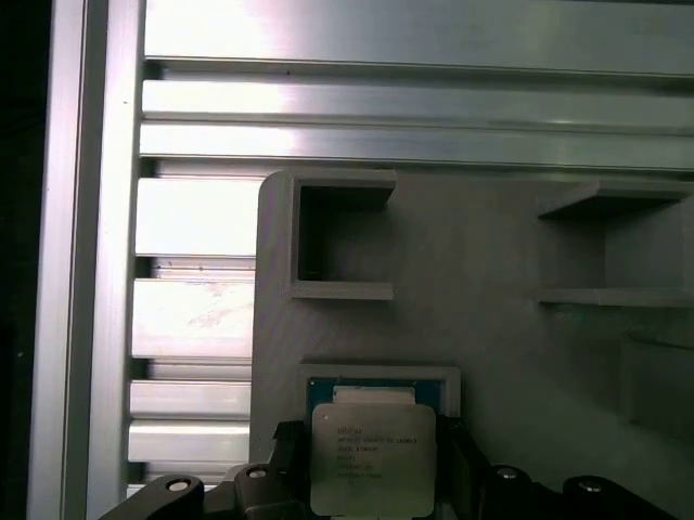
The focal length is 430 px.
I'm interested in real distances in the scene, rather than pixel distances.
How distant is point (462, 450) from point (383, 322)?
53 mm

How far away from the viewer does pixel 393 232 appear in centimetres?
16.6

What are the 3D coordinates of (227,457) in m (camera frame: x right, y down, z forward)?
(-0.046, 0.075, 0.166)

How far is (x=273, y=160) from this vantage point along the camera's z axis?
0.565ft

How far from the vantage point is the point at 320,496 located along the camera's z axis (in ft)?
0.465

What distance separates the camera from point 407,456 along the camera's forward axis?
0.468ft

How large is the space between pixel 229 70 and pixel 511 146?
119 mm

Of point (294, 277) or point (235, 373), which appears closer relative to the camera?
point (294, 277)

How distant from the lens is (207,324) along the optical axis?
16.8 centimetres

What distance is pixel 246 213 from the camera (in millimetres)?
170

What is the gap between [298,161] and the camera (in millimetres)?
172

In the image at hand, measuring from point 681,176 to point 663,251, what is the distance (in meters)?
0.064

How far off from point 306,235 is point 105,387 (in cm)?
10.1

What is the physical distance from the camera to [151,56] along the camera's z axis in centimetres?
17.2

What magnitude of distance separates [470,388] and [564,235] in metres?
0.070

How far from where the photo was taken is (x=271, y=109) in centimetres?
17.3

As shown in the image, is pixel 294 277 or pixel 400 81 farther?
pixel 400 81

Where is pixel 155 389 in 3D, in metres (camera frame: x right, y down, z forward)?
(-0.074, 0.049, 0.167)

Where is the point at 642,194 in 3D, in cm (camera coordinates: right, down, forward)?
(9.1, -2.1, 13.0)

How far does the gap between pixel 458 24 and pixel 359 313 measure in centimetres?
12.5
